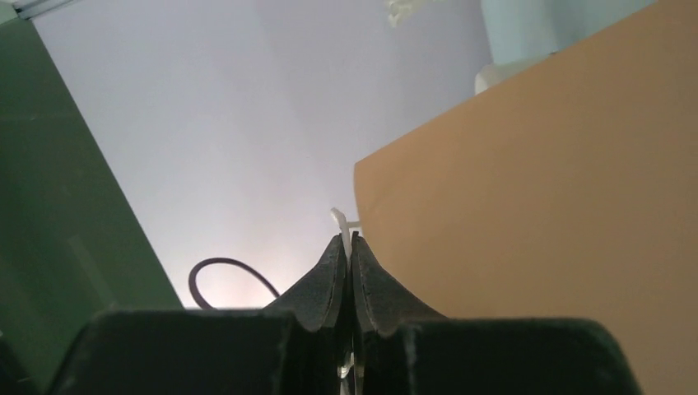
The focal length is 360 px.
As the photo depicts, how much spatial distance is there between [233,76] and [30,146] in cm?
139.4

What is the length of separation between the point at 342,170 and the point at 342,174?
10 mm

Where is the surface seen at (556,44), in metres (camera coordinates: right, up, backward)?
(0.279, 0.210, -0.481)

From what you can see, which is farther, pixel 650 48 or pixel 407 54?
pixel 407 54

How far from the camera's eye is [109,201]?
162.3 cm

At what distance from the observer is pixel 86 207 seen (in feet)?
5.375

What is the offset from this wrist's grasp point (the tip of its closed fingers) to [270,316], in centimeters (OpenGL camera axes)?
(-0.6, 0.6, 11.6)

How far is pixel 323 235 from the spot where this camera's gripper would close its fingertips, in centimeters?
77.6

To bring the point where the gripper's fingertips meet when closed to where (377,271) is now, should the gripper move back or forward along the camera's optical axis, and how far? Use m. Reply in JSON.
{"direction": "back", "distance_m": 0.049}

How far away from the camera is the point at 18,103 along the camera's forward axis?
1521 millimetres

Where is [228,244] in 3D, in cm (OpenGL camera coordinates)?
(-32.8, -12.5, -94.0)

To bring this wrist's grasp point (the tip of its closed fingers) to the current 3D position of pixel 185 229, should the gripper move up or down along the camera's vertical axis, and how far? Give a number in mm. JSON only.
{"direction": "down", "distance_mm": 66}

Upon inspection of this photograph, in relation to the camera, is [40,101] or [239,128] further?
[40,101]

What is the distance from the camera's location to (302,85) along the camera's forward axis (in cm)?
81.2

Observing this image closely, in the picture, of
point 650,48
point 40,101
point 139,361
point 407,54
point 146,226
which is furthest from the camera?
point 40,101

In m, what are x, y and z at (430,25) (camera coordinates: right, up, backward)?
(0.170, 0.373, -0.762)

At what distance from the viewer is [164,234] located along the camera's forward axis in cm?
94.2

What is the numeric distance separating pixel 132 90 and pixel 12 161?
1274 millimetres

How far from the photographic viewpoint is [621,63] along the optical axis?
0.176m

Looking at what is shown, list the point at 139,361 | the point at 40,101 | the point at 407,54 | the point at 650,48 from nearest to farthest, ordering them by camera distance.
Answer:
the point at 139,361, the point at 650,48, the point at 407,54, the point at 40,101

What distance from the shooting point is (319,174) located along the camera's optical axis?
87.1 centimetres

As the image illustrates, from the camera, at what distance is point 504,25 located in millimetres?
629

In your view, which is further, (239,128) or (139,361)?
(239,128)

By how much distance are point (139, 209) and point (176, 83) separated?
1.137 ft

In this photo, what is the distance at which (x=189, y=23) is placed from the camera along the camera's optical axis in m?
0.785

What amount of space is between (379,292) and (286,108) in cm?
79.5

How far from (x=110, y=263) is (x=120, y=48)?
4.274ft
